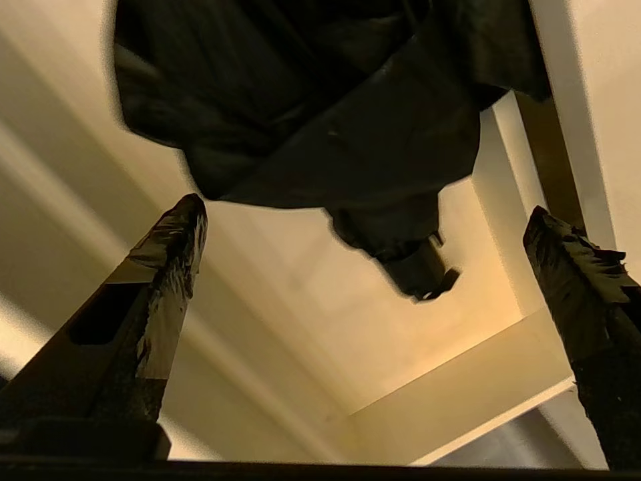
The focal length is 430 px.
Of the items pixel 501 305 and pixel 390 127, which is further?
pixel 501 305

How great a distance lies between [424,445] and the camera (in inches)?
13.24

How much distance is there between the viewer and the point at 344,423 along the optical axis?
1.177 ft

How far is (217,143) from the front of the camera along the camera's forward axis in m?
0.185

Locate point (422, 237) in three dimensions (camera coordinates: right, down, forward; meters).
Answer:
(0.055, -0.002, 0.232)

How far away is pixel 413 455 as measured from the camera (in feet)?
1.099

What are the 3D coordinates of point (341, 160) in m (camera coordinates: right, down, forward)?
(0.008, -0.031, 0.169)

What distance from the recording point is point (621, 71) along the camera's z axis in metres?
0.129

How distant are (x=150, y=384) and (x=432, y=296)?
227 millimetres

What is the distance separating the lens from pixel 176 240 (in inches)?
4.21

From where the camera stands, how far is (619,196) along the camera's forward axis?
16.0 centimetres

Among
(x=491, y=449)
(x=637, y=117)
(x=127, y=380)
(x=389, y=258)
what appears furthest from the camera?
(x=491, y=449)

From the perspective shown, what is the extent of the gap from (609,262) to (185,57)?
15.0cm

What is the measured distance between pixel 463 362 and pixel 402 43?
0.297 meters

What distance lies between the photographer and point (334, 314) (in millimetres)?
317

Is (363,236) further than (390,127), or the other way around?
(363,236)

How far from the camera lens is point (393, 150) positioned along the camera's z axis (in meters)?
0.167

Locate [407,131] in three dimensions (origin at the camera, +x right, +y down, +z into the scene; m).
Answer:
(0.033, -0.041, 0.161)

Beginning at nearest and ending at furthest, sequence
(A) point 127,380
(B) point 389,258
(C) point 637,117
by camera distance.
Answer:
1. (A) point 127,380
2. (C) point 637,117
3. (B) point 389,258

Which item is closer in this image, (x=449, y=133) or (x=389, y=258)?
(x=449, y=133)

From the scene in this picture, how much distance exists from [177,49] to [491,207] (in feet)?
0.682

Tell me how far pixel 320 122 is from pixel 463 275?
0.208 meters

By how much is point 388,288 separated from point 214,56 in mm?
209
